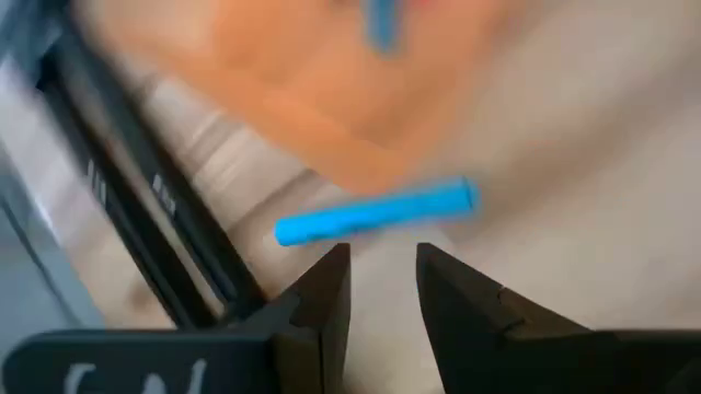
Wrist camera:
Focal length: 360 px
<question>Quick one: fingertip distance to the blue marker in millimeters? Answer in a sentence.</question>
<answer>The gap from the gripper tips to the blue marker is around 92 millimeters.</answer>
